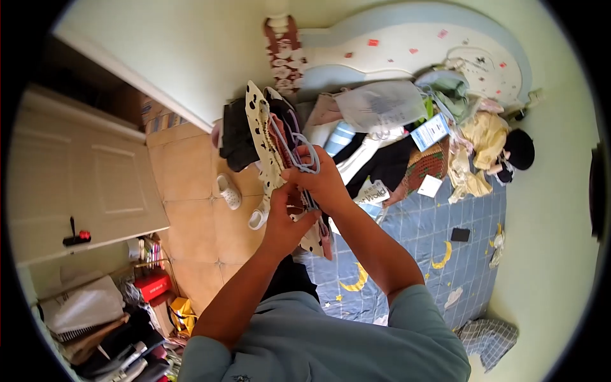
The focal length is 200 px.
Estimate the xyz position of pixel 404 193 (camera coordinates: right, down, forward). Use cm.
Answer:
(42.8, 0.3, 77.1)

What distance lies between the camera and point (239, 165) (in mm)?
929

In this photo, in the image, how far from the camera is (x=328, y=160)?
350 mm

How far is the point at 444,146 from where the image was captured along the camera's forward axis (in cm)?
74.5

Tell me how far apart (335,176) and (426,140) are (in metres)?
0.62

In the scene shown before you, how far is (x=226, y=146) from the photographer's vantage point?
0.90 meters

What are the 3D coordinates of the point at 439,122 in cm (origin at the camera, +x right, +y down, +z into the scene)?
(55.7, -29.1, 63.8)

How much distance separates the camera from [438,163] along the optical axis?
0.77 metres

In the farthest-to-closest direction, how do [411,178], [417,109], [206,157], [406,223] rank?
[206,157]
[406,223]
[411,178]
[417,109]

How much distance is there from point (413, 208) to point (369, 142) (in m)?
0.45

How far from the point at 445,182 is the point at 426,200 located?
163 mm

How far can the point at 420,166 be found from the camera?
756mm

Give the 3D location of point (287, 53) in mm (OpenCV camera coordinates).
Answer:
(-53, -409, 469)

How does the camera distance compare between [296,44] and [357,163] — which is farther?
[357,163]

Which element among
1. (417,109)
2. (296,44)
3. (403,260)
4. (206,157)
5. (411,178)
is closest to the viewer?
(403,260)

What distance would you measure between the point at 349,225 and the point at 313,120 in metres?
0.61

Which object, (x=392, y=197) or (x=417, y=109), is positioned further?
(x=392, y=197)

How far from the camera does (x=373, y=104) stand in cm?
65.7

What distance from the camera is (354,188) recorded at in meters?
0.77

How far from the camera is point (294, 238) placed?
34.1cm

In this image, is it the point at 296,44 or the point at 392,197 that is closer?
the point at 296,44

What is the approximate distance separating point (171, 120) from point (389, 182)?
69.25 inches

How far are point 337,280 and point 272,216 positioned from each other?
0.68 m
